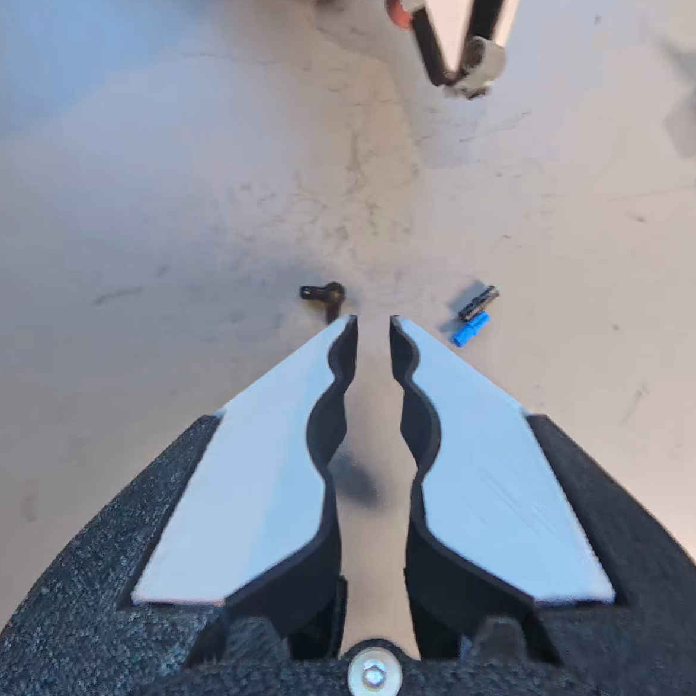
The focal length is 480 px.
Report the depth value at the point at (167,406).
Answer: 161 mm
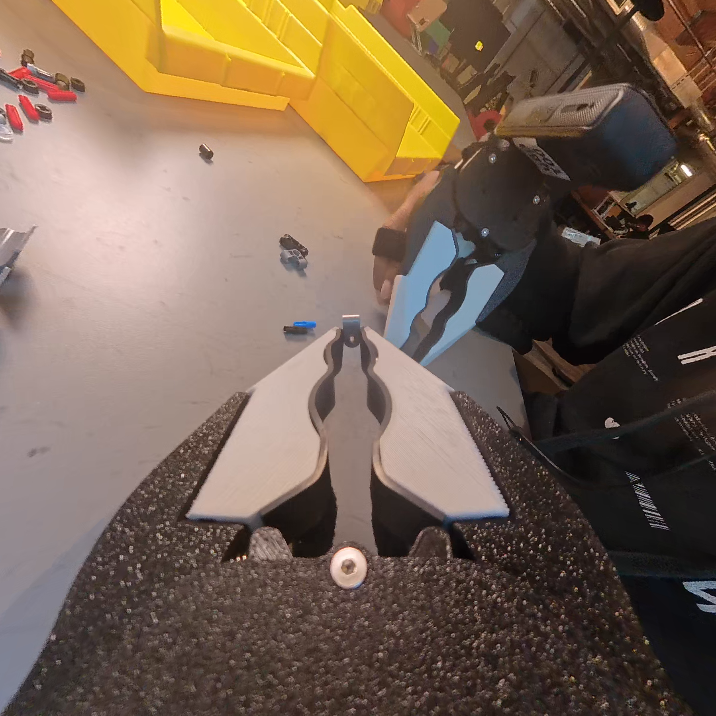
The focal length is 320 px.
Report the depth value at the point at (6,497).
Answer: 105 mm
